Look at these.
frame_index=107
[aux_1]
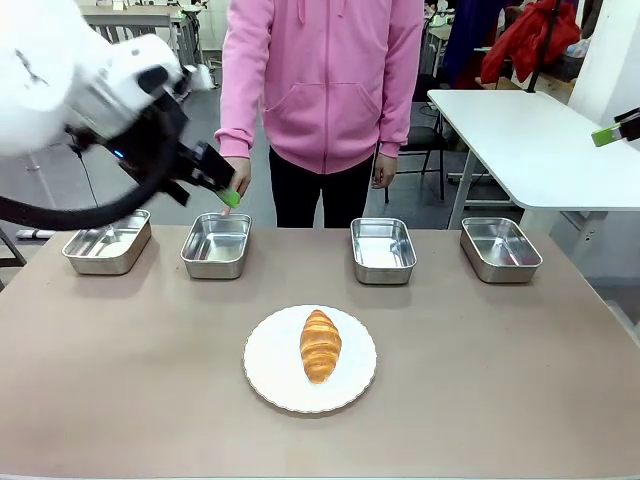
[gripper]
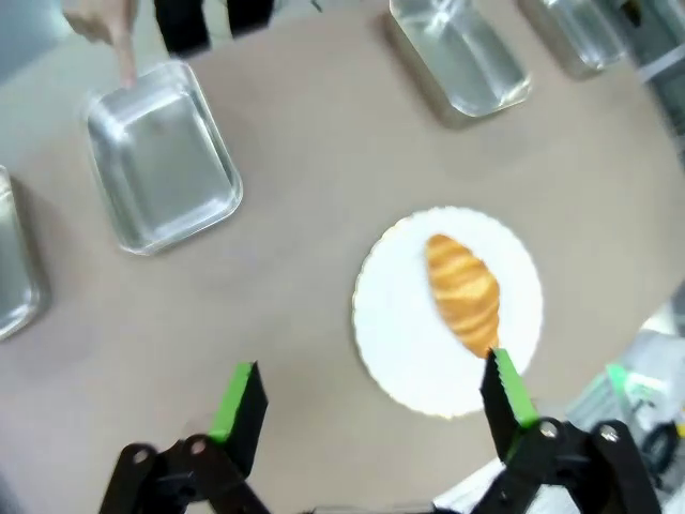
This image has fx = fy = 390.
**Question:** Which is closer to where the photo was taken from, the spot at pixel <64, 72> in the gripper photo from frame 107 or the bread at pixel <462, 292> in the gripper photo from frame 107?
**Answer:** the bread at pixel <462, 292> in the gripper photo from frame 107

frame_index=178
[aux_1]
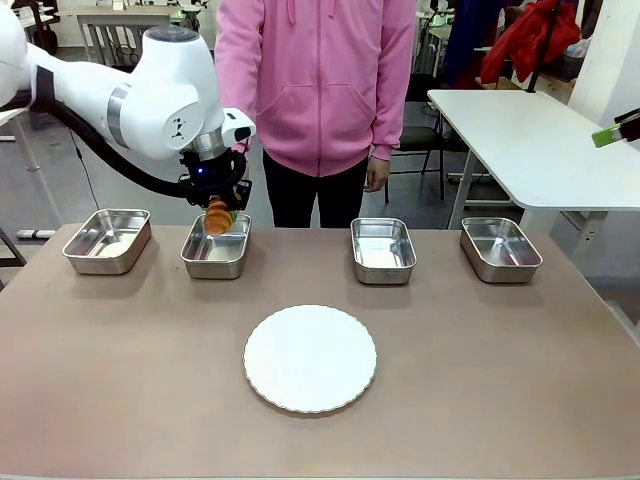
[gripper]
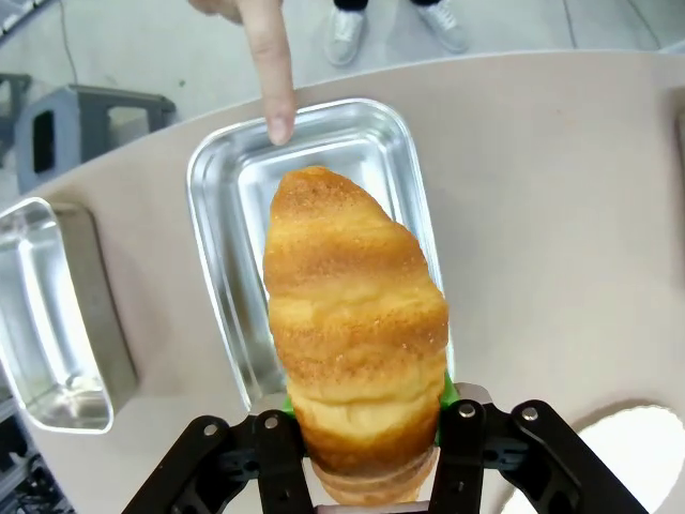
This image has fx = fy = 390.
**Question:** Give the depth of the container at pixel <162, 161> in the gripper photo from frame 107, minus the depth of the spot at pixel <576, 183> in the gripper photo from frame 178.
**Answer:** 13.7 cm

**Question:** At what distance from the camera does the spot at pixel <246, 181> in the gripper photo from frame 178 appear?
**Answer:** about 25.4 cm

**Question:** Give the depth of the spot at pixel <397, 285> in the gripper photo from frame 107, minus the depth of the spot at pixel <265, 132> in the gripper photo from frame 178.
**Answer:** 18.9 cm

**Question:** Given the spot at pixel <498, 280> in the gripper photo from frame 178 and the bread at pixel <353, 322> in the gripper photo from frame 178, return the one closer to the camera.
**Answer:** the bread at pixel <353, 322> in the gripper photo from frame 178

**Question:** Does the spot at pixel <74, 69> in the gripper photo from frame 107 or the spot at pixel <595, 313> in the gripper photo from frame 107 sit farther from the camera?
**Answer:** the spot at pixel <74, 69> in the gripper photo from frame 107

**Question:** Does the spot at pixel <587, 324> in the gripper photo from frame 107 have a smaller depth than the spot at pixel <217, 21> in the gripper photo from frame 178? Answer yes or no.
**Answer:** yes

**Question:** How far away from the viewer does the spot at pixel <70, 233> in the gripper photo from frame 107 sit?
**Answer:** about 35.7 cm

